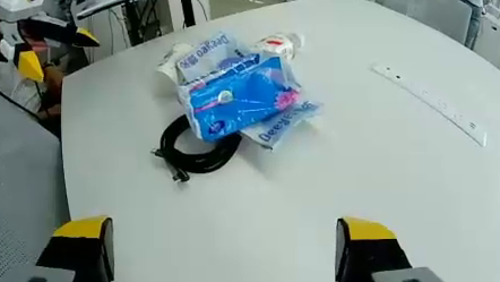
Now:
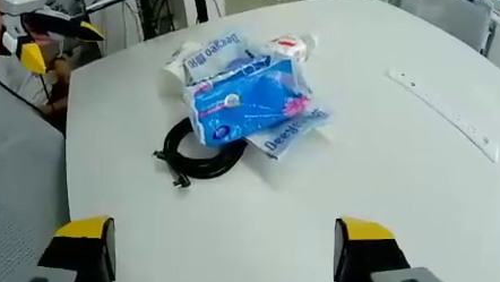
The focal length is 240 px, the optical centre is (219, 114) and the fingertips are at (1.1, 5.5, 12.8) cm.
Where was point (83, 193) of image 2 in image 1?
[81, 193]
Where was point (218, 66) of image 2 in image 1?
[210, 66]
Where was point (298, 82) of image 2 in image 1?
[287, 77]
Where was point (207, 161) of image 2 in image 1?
[204, 156]
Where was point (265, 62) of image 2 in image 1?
[254, 60]
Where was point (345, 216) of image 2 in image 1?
[347, 216]
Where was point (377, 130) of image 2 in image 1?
[365, 120]
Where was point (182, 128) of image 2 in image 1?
[178, 126]
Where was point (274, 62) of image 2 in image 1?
[263, 60]
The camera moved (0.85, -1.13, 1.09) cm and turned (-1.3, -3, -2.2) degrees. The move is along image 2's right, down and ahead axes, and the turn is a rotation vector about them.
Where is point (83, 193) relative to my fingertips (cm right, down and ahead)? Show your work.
Same point in image 1: (81, 193)
Lens distortion: large, but it mostly cancels out here
Corrected for the turn = (81, 193) rotated by (1.3, 3, 2.2) degrees = (95, 180)
Disparity in y = 180 - 193 = -13 px
Pixels from centre = 180 - 114 = 66 px
Depth = (focal length · move down - pixels from centre · move ahead) / disparity = (240 · (-1.13) - 66 · 1.09) / (-13) = (-271.2 - 71.94) / (-13) = -343.14 / (-13) = 26.4 cm
Right of the camera ≈ -17.8 cm
Down from the camera ≈ 10.3 cm
From the fingertips = (right, down, depth) - fingertips = (-17.8, 10.3, 26.4) - (1.1, 5.5, 12.8) = (-18.9, 4.8, 13.6) cm
Is that point where the fingertips would close? no
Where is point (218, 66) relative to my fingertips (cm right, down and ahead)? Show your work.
Same point in image 1: (210, 66)
Lens distortion: small
Corrected for the turn = (210, 66) rotated by (1.3, 3, 2.2) degrees = (225, 60)
Disparity in x = 225 - 218 = 7 px, too small to triangulate
Depth by eye ≈ 35.3 cm
Right of the camera ≈ 0.0 cm
Down from the camera ≈ -7.1 cm
From the fingertips = (right, down, depth) - fingertips = (0.0, -7.1, 35.3) - (1.1, 5.5, 12.8) = (-1.1, -12.6, 22.5) cm
Is that point where the fingertips would close? no
